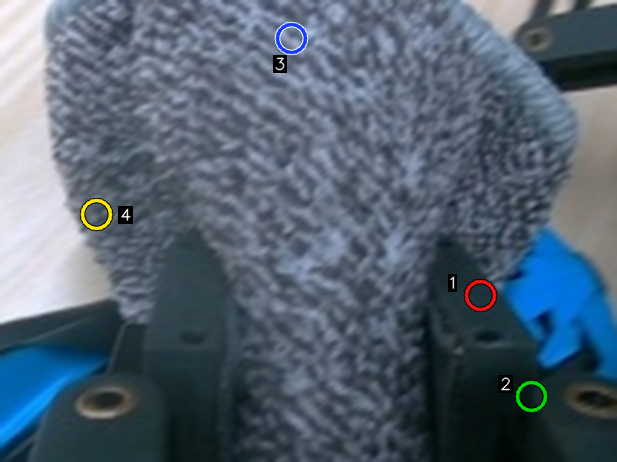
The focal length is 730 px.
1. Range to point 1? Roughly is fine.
roughly 84mm
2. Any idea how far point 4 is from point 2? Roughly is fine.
roughly 68mm
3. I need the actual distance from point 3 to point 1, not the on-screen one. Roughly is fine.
roughly 36mm
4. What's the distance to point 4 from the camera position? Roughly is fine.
roughly 110mm
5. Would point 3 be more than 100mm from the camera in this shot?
no
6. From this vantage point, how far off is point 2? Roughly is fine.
roughly 74mm
